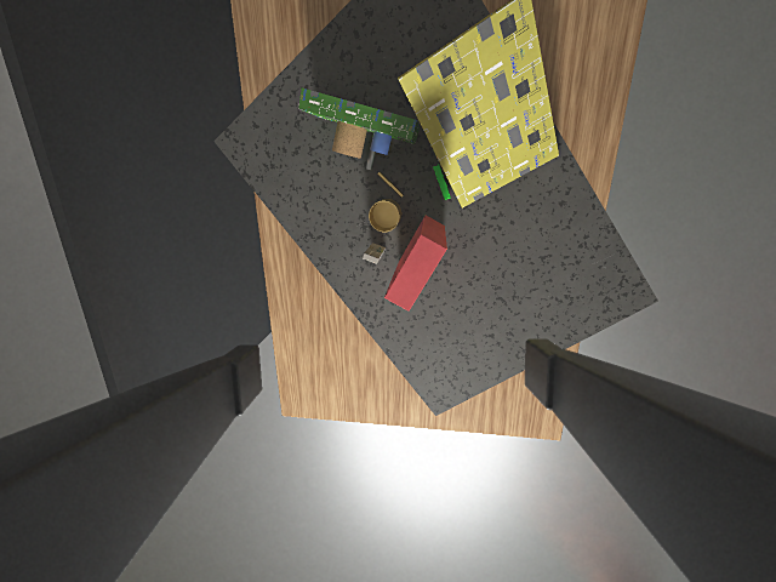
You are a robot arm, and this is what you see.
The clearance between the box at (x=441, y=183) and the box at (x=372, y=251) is 12.9 cm.
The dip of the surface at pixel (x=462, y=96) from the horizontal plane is 34 degrees.
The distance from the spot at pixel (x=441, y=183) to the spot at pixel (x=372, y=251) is 14.9 cm.
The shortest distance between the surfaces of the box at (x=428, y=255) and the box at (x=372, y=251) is 3.1 cm.
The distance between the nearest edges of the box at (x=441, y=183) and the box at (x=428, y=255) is 3.8 cm.
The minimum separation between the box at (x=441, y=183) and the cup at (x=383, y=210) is 7.2 cm.
